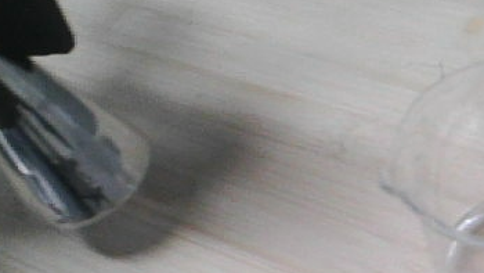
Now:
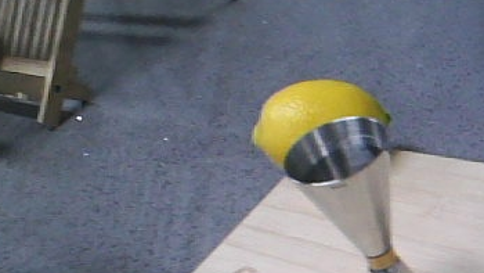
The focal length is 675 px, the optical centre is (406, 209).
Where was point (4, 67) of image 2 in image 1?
out of view
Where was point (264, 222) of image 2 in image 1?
out of view
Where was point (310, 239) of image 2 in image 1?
hidden
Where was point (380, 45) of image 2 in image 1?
out of view
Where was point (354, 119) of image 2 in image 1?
out of view
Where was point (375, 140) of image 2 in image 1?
out of view
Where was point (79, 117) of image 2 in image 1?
out of view
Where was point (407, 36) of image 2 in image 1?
out of view
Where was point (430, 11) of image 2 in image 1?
out of view
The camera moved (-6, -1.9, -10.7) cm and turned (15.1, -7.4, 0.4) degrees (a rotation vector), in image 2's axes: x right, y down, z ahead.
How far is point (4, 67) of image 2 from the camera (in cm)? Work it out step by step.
In image 1: out of view, so can't triangulate
Depth by eye ~ 78.9 cm
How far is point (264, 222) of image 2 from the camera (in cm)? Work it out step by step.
In image 1: out of view, so can't triangulate
Depth by eye ~ 45.7 cm
